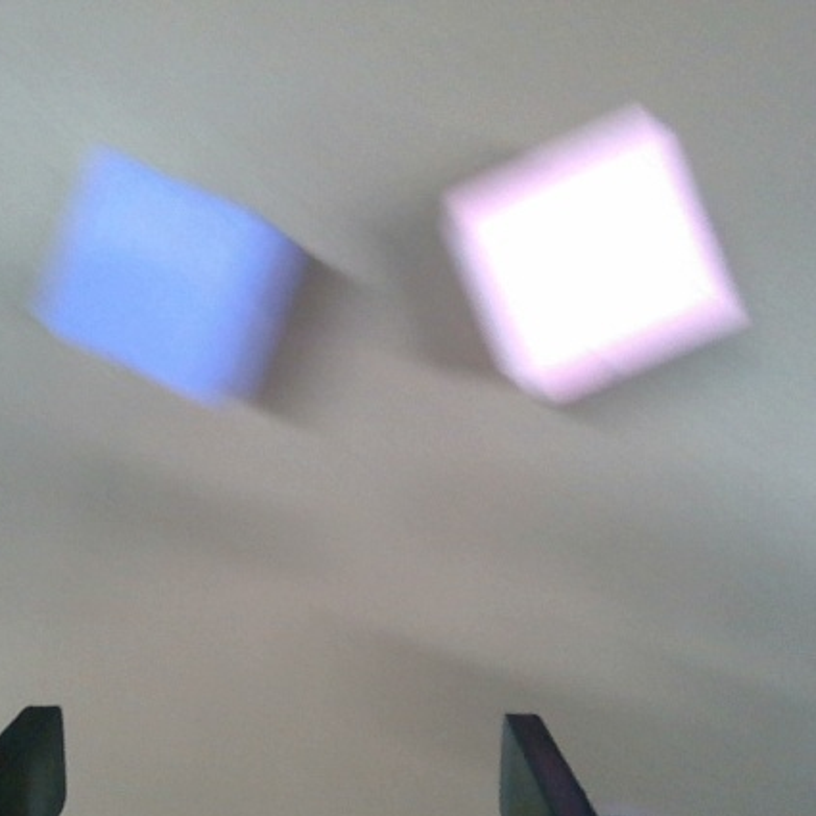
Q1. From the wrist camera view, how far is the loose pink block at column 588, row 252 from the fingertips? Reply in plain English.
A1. The Euclidean distance from the gripper fingertips to the loose pink block at column 588, row 252 is 15.6 cm.

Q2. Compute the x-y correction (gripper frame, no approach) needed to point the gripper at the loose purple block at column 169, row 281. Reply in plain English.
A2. Aligning the claw with the loose purple block at column 169, row 281 in the gripper's own frame takes 4.0 cm left and 11.4 cm up.

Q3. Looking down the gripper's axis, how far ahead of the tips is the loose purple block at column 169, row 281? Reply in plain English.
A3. The along-axis distance from the fingertips to the loose purple block at column 169, row 281 works out to 7.8 cm.

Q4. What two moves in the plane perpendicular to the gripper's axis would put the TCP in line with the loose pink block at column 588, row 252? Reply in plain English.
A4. In the gripper's frame, pointing the fingers straight at the loose pink block at column 588, row 252 calls for a shift of 8.3 cm right and 11.9 cm up.

